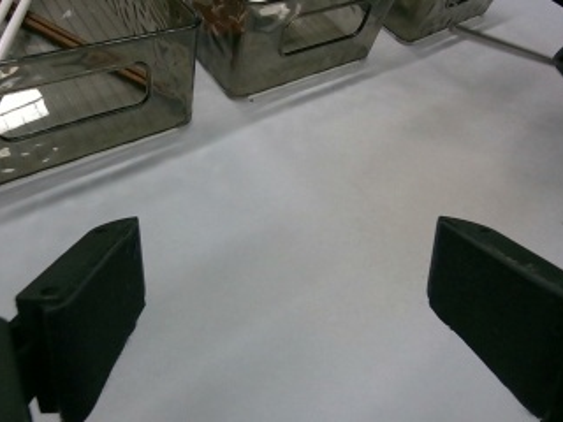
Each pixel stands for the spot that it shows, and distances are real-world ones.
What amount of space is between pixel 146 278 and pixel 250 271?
0.057 metres

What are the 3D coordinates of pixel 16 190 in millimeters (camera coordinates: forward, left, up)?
(210, 153, 12)

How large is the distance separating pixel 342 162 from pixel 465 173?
0.326 feet

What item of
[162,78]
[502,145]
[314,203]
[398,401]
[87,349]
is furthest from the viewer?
[502,145]

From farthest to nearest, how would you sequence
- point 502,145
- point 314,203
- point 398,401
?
point 502,145 → point 314,203 → point 398,401

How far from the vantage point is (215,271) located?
21.3 centimetres

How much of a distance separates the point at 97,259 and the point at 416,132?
0.951ft

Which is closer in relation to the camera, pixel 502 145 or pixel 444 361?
pixel 444 361

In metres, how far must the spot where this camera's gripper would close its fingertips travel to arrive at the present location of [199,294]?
0.107

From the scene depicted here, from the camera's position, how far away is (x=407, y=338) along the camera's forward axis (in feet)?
0.713

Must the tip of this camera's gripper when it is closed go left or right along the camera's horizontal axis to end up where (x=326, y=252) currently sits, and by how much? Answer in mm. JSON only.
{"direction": "right", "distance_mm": 25}

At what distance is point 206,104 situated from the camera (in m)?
0.280

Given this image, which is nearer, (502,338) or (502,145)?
(502,338)

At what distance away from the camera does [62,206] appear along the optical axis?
21.2cm

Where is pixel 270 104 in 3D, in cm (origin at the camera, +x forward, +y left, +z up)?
(29.5, 0.9, 8.2)

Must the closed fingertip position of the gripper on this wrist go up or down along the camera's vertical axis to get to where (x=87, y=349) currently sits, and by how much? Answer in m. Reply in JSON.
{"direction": "down", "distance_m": 0.018}

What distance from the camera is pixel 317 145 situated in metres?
0.283

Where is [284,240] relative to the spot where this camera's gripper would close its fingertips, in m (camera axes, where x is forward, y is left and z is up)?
(0.119, 0.001, -0.010)

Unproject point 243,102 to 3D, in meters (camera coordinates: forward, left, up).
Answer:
(0.290, 0.029, 0.082)

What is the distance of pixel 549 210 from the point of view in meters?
0.299

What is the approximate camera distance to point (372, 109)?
31.8cm

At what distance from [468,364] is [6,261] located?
0.838 feet

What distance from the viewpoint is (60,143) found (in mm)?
210

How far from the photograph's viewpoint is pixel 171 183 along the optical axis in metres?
0.237

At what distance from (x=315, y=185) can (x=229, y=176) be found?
0.193 feet

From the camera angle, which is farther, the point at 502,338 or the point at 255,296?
the point at 255,296

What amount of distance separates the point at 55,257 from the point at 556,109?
1.436 feet
